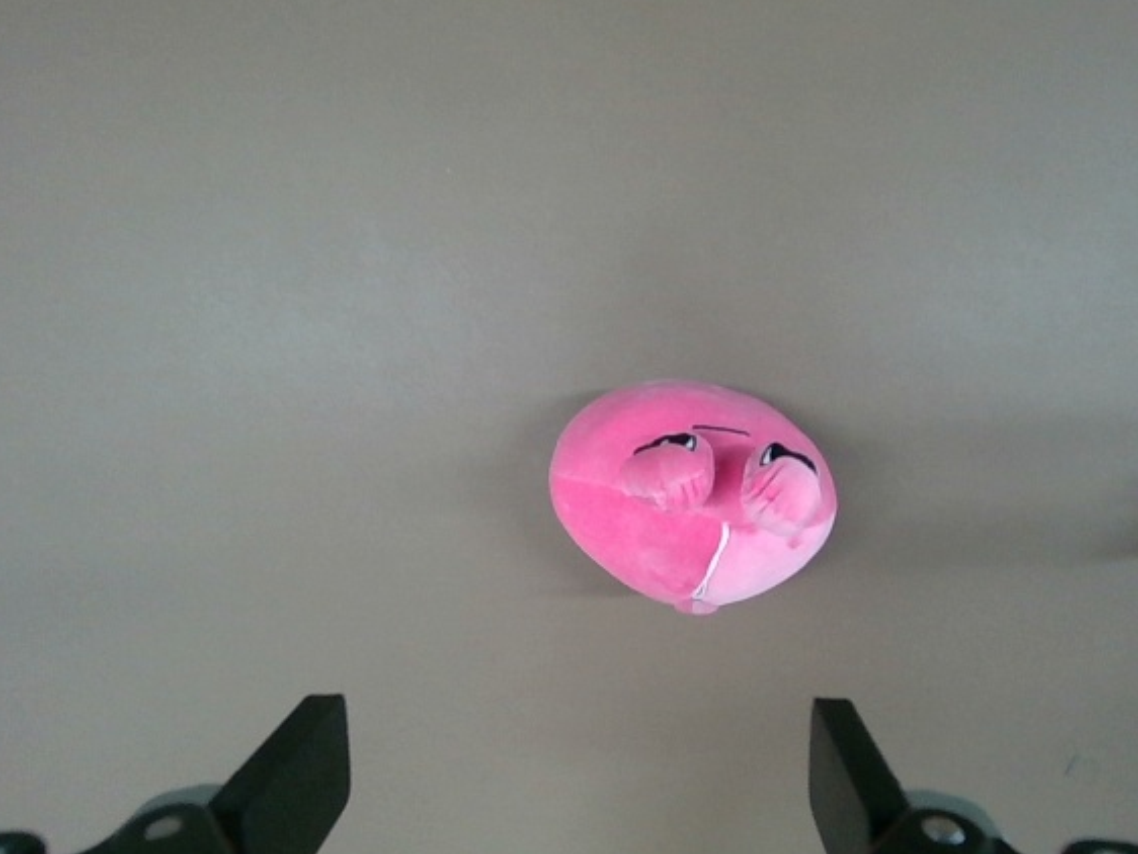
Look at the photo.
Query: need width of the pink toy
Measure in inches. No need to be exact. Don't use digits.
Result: seven inches
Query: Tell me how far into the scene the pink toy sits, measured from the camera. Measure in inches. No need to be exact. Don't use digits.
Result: sixteen inches
